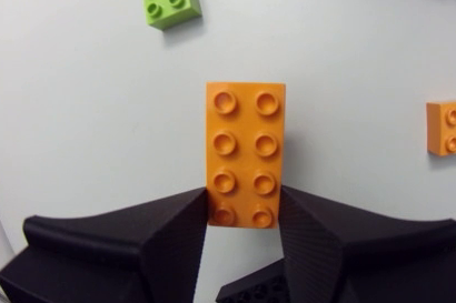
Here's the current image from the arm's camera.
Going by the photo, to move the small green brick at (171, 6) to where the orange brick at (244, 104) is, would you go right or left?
Right.
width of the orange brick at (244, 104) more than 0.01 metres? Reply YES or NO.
YES.
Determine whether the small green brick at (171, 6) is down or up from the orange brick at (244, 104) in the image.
Up.
